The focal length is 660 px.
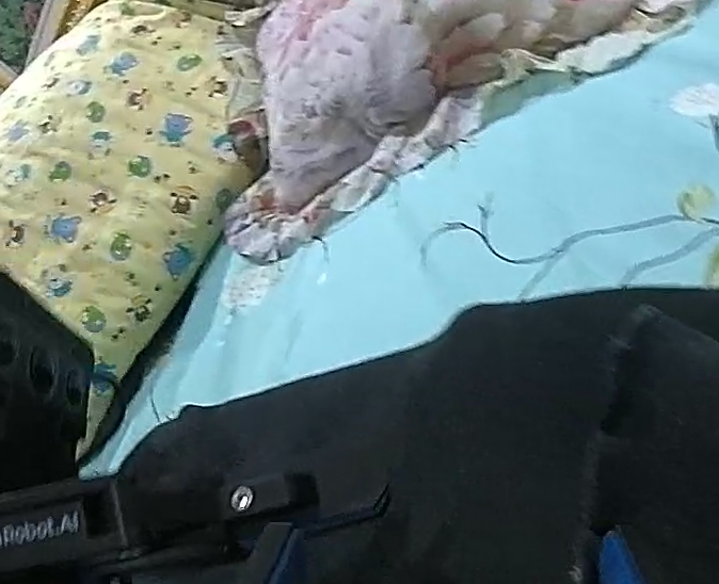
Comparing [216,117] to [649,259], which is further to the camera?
[216,117]

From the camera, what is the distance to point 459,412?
22.7 centimetres

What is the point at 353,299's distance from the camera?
0.418 meters

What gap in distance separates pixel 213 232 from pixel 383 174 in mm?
233

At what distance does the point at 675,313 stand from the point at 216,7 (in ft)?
2.179

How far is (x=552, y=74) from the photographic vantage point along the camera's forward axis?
14.77 inches

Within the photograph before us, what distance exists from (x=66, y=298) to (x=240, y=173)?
21.2cm

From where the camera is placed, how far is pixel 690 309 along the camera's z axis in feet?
0.621

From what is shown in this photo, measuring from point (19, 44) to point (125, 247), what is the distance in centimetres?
100.9

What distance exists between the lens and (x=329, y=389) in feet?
1.010

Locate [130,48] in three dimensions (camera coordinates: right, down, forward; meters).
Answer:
(-0.267, -0.281, 0.686)

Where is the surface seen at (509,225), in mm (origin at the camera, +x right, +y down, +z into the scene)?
(76, -35, 328)

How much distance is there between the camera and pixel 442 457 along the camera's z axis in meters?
0.223

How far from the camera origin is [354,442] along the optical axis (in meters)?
0.268

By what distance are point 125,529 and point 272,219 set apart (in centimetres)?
48.9

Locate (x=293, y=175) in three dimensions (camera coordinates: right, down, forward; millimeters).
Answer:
(-59, -103, 569)

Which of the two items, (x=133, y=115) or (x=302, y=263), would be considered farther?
(x=133, y=115)

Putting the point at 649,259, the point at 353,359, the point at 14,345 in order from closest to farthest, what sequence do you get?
the point at 14,345 → the point at 649,259 → the point at 353,359

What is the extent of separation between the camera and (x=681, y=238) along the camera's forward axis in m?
0.226

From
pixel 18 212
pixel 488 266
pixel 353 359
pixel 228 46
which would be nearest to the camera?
pixel 488 266

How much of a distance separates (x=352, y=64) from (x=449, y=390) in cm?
33.5

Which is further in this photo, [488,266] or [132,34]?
[132,34]

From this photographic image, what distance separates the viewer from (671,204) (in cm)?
24.1
